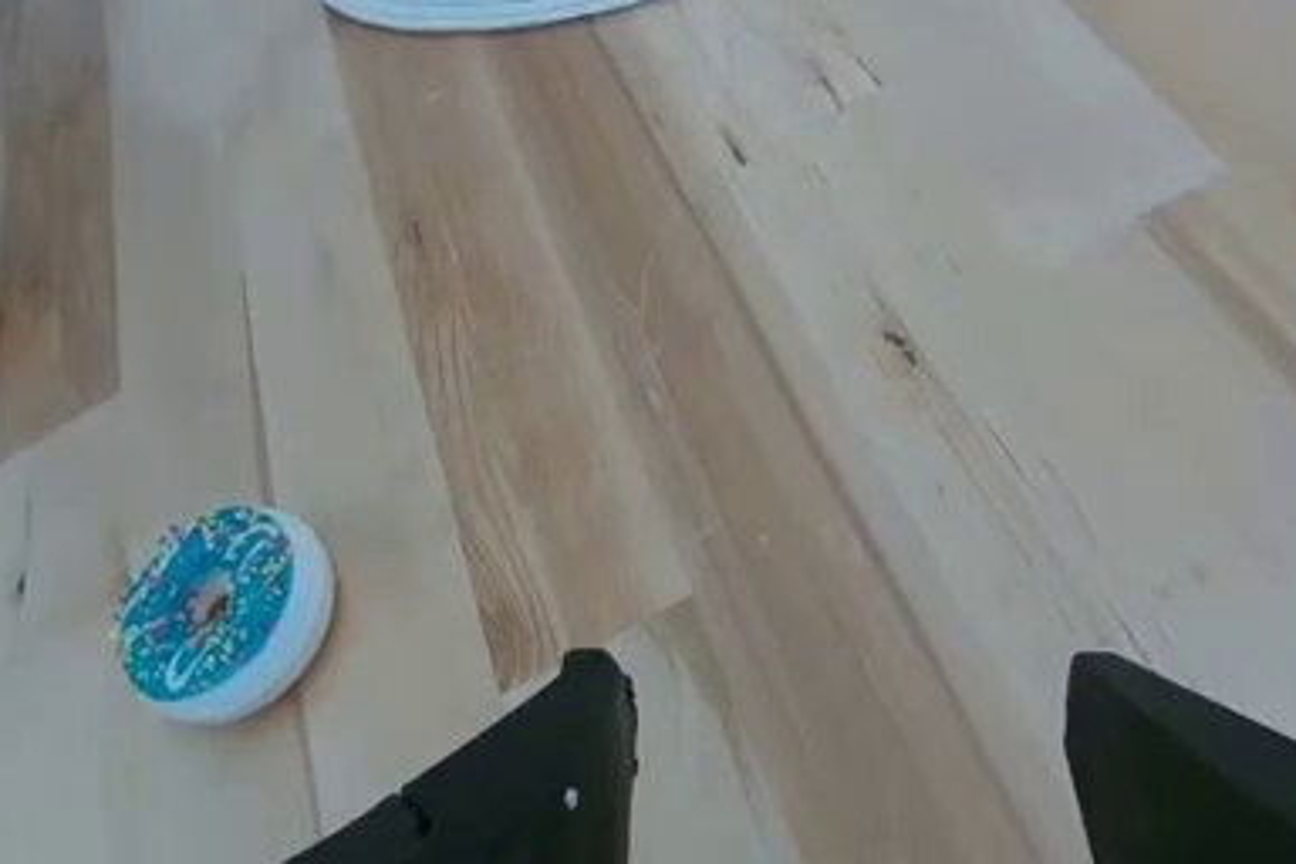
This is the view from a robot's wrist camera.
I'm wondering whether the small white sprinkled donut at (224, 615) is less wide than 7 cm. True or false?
true
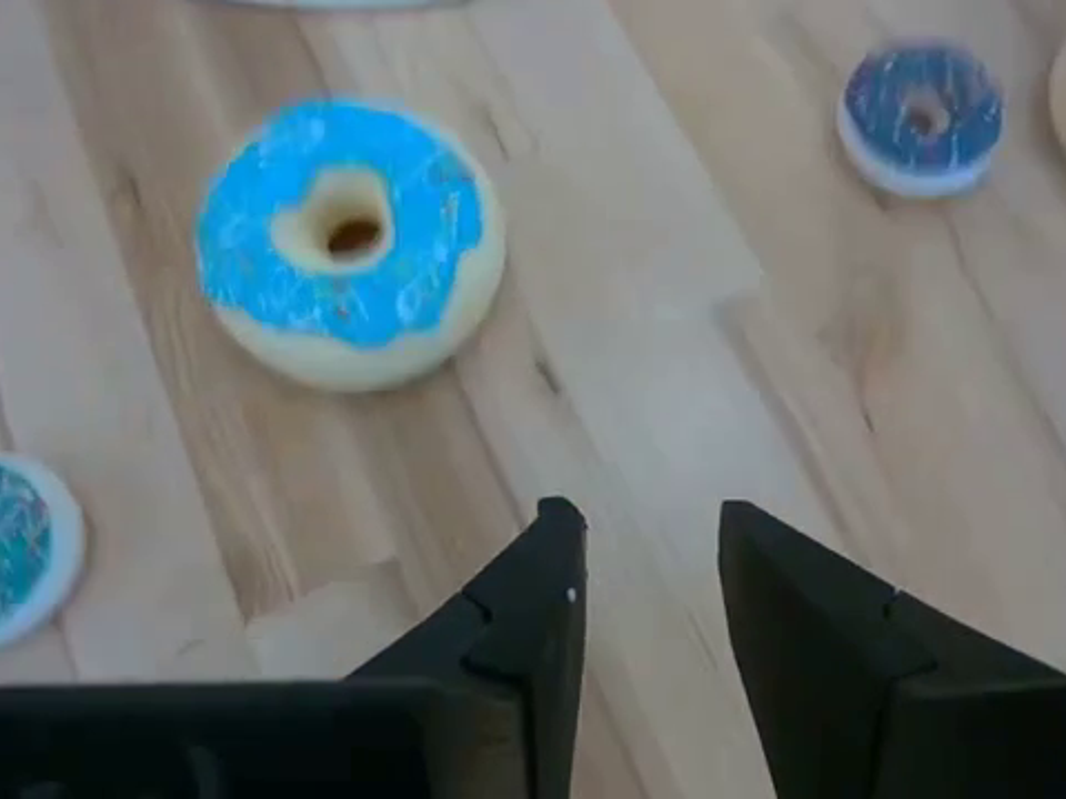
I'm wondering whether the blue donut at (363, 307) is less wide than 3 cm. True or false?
false
